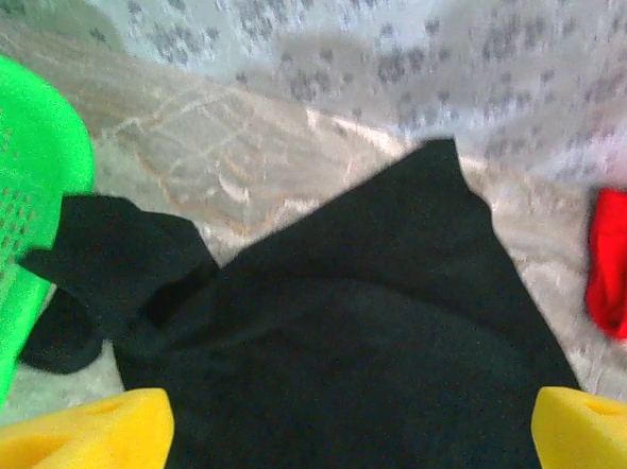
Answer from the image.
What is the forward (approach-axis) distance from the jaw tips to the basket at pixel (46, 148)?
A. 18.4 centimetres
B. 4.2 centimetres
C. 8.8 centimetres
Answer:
A.
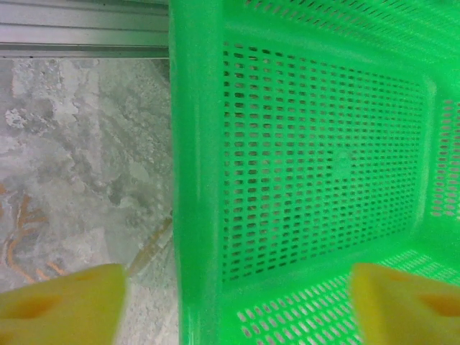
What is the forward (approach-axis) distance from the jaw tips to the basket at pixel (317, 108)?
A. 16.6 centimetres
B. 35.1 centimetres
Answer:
A.
